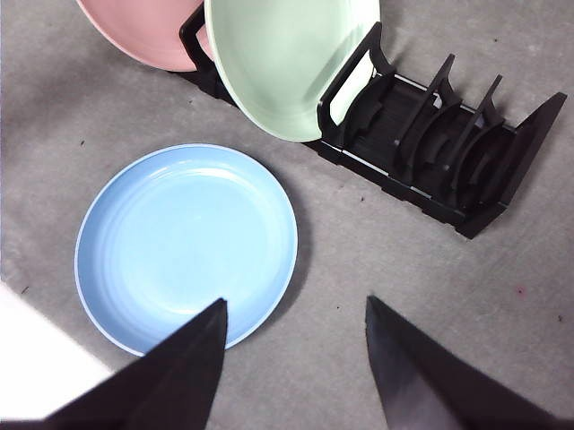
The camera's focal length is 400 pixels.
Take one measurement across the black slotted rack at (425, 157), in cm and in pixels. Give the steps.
True size: about 17.5 cm
Edge pixels: (340, 68), (526, 171)
Size in pixels = sqrt((526 - 340)^2 + (171 - 68)^2) = 213 px
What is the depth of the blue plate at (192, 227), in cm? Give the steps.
True size: about 19.4 cm
Edge pixels: (75, 256), (296, 238)
Size in pixels = sqrt((296 - 75)^2 + (256 - 238)^2) = 222 px
Depth = focal length * true size / size in pixels = 400 * 19.4 / 222 = 35.0 cm
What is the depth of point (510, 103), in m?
0.421
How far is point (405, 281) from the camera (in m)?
0.364
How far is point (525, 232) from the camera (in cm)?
37.4
